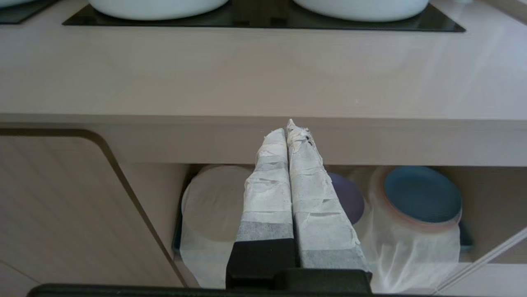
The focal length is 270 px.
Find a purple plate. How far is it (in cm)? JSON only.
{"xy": [350, 198], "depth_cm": 72.1}
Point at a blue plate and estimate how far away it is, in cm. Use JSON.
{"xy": [422, 194], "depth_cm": 73.3}
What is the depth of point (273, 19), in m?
0.54
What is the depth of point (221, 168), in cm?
79.7
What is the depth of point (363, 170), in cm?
81.3
